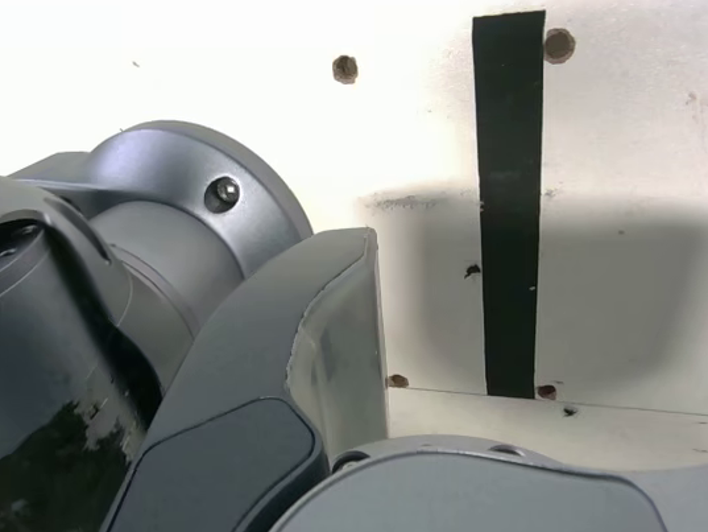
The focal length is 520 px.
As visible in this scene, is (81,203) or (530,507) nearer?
(530,507)

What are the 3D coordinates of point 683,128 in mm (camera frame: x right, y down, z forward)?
(97, -40, 148)

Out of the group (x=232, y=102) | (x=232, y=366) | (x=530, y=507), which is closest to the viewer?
(x=530, y=507)

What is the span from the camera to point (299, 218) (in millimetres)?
198

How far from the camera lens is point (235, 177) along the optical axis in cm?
18.7

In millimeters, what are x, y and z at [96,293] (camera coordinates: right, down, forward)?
(-68, 7, 138)

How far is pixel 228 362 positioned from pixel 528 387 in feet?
0.55

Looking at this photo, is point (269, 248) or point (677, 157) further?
point (269, 248)

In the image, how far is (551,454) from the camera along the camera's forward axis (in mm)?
232

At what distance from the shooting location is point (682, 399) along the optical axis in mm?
196

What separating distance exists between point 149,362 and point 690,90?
0.17 metres

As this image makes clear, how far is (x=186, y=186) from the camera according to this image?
0.19 m

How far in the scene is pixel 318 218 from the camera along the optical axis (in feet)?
0.66

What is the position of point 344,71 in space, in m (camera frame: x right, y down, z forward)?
(-0.003, -0.062, 0.168)

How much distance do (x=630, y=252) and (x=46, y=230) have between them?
175 millimetres

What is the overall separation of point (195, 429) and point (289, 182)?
13.4cm

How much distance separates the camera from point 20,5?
0.619ft

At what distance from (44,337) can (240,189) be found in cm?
8.5

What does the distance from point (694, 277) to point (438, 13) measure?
0.397 ft

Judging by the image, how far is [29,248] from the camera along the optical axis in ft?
0.41

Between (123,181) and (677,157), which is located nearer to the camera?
(677,157)

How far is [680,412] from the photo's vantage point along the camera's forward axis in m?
0.20

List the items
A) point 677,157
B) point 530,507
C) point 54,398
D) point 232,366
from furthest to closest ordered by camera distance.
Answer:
point 677,157
point 54,398
point 232,366
point 530,507
